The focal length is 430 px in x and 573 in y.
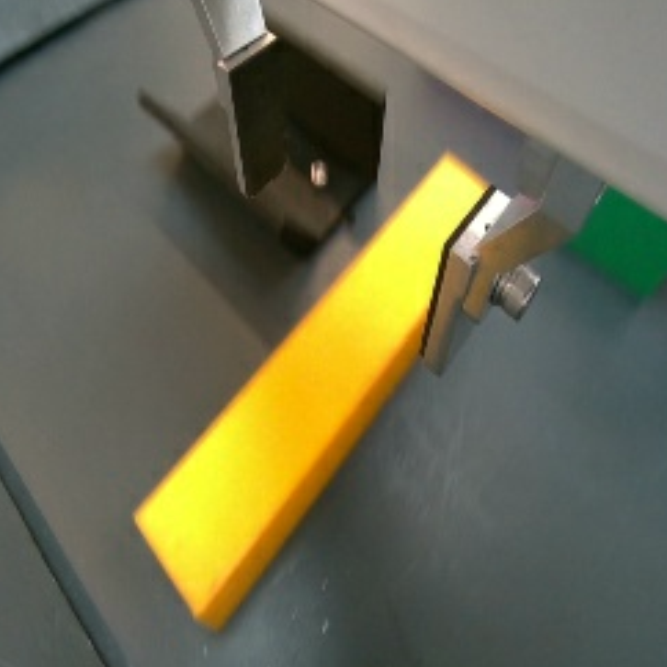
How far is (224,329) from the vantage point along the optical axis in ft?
0.75

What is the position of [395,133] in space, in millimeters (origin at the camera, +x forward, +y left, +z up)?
(297, -42, 103)

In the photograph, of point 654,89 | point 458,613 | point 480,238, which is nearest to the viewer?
point 654,89

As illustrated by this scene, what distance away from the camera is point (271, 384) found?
0.18 m

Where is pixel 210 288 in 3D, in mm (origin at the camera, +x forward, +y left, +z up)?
(240, 69, 19)

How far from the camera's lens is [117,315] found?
9.11 inches

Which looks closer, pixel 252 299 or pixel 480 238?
pixel 480 238

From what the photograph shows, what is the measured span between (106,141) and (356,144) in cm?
17.2

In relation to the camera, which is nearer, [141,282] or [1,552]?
[1,552]

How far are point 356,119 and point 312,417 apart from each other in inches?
5.76

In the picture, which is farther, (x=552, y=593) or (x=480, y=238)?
(x=552, y=593)

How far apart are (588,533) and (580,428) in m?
0.04

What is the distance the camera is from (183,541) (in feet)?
0.49

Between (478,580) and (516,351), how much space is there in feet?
0.30

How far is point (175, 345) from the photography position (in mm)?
224

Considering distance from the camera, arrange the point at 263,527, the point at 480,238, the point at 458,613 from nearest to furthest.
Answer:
the point at 480,238
the point at 263,527
the point at 458,613

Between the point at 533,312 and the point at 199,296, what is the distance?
0.605 feet

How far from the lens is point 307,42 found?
0.837ft

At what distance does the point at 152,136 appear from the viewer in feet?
0.95

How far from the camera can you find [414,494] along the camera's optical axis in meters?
0.20

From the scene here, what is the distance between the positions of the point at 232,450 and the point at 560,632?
14.3 cm

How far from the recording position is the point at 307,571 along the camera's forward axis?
0.18 metres

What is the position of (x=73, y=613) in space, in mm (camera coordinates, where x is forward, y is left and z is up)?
(169, 106, -85)
